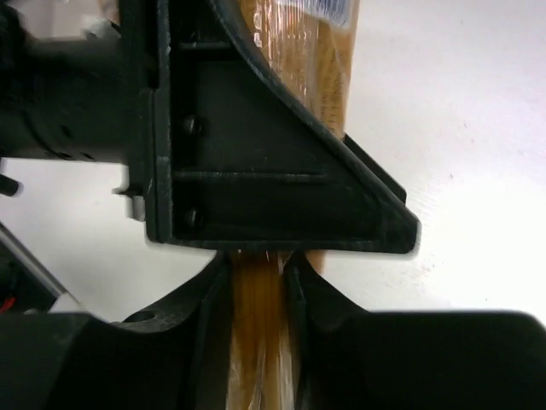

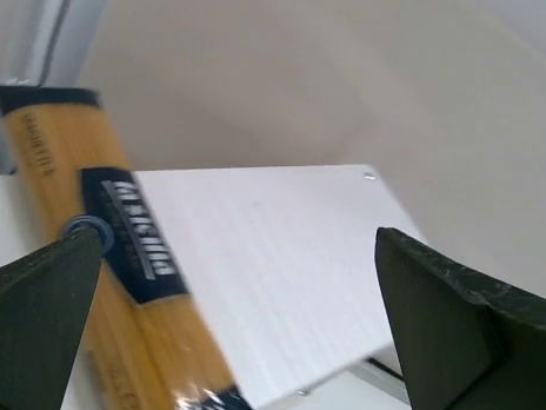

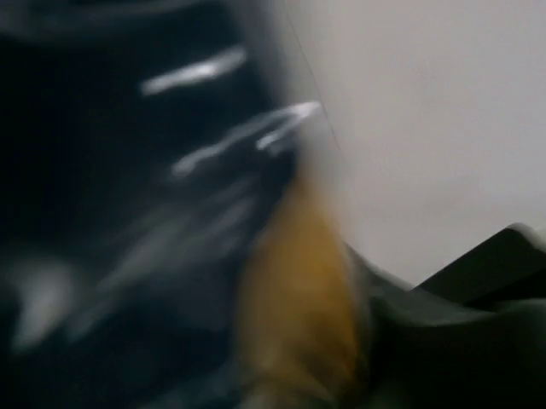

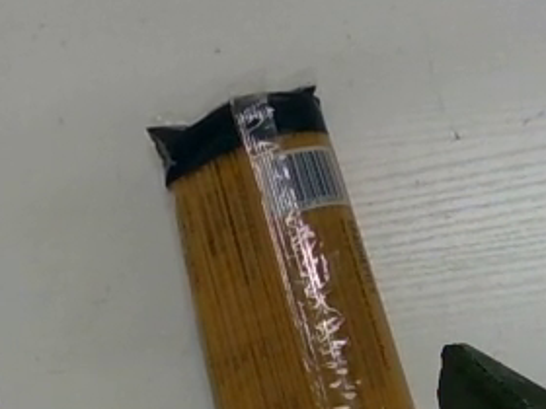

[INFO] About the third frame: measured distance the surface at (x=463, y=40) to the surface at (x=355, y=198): 0.281 m
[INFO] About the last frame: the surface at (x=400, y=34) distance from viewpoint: 0.370 m
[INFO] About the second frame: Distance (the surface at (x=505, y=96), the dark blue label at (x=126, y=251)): 0.472 m
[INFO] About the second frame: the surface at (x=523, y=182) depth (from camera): 0.604 m
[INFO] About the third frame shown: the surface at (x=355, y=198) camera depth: 0.599 m
